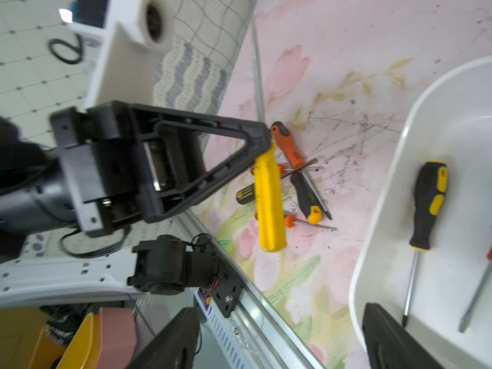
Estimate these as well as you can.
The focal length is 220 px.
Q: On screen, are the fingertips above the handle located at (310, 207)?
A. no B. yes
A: A.
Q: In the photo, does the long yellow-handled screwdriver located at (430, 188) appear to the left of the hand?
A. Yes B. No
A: B.
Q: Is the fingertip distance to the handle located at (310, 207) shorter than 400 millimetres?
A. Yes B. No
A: A.
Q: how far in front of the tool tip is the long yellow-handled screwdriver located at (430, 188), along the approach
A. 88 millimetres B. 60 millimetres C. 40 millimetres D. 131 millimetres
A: D.
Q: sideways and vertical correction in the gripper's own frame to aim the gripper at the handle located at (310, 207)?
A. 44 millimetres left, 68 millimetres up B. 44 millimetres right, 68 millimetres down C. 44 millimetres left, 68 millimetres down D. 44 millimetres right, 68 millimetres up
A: B.
